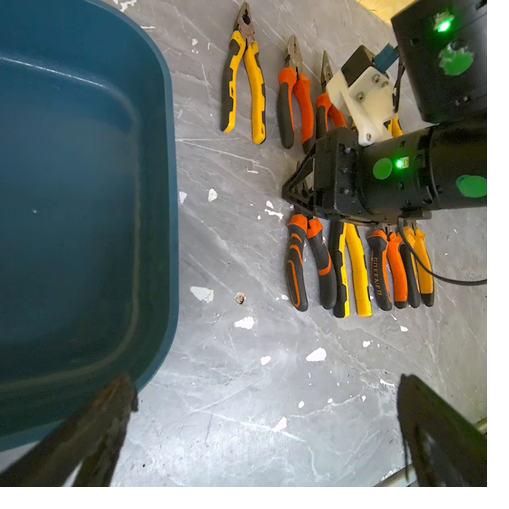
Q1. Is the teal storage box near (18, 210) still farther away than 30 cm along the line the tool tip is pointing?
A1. no

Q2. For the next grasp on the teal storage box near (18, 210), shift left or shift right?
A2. left

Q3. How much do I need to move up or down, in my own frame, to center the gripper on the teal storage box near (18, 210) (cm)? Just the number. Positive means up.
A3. +1.8

